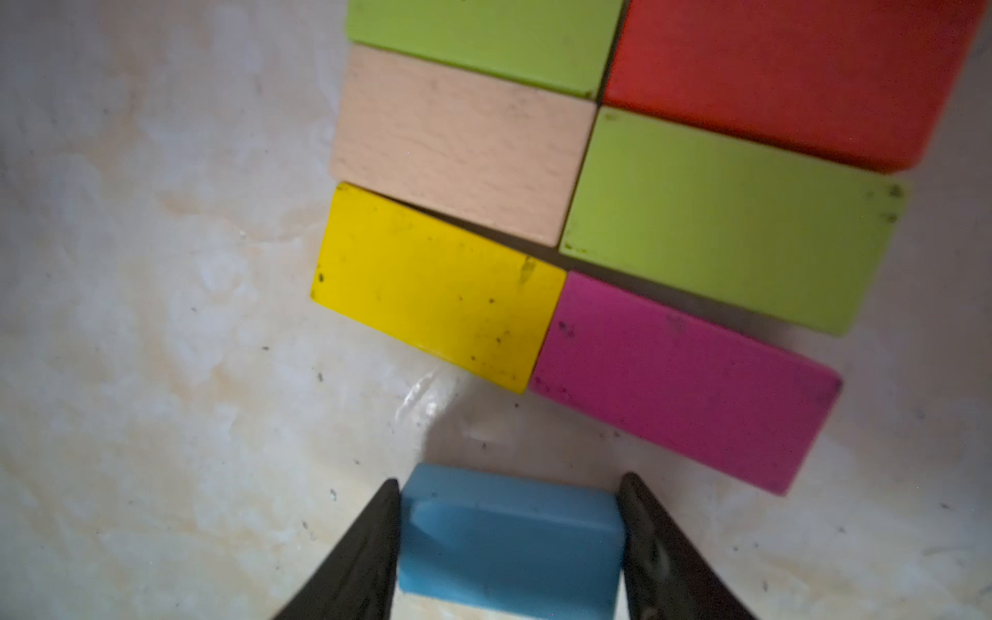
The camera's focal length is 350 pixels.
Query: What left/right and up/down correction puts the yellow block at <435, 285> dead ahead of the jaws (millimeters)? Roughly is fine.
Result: left: 16, then up: 54
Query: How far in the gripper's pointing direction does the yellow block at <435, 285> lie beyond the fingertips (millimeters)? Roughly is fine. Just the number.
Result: 15
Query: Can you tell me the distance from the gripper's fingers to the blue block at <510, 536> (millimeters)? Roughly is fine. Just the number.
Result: 9
